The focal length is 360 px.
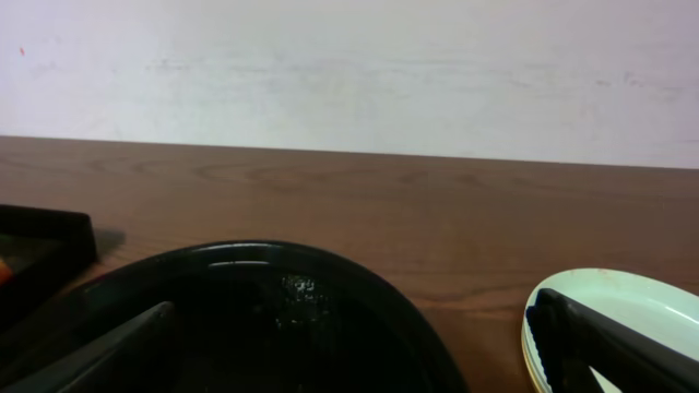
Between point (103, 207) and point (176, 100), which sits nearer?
point (103, 207)

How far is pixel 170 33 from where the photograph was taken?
565mm

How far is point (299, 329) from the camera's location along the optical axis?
0.955ft

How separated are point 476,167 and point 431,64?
176 mm

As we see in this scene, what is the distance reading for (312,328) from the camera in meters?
0.292

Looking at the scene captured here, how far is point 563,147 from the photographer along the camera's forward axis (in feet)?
1.888

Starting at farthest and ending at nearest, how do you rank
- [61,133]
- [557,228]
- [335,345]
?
[61,133], [557,228], [335,345]

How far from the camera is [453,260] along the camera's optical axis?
37.3 cm

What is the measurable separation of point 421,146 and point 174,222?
39.7 cm

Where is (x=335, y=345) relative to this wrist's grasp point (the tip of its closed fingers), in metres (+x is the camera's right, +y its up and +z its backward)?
(-0.008, -0.083, -0.183)

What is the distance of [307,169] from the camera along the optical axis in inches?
22.24

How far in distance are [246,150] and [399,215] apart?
0.330 m

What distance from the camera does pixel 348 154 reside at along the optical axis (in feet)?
2.022

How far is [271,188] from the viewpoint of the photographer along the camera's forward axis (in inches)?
20.24

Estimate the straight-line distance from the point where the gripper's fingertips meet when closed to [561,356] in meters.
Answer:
0.051

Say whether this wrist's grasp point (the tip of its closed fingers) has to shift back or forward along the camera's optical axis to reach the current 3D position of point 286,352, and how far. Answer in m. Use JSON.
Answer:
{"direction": "forward", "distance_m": 0.178}

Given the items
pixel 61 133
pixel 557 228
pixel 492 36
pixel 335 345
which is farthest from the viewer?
pixel 61 133

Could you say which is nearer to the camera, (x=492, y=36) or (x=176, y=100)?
(x=492, y=36)

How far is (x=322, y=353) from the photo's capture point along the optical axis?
272mm

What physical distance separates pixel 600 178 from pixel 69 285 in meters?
0.695

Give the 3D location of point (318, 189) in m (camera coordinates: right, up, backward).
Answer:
(-0.040, 0.008, -0.510)

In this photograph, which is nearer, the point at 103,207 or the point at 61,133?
the point at 103,207

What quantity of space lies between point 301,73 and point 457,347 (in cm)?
45.8

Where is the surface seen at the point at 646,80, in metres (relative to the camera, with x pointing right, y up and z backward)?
(0.438, 0.168, -0.513)

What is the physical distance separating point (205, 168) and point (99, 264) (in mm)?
235

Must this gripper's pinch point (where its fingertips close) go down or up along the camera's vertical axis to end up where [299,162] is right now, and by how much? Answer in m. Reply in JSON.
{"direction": "up", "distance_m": 0.090}

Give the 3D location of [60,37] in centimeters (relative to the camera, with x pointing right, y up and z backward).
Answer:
(-48.3, 26.6, -59.3)
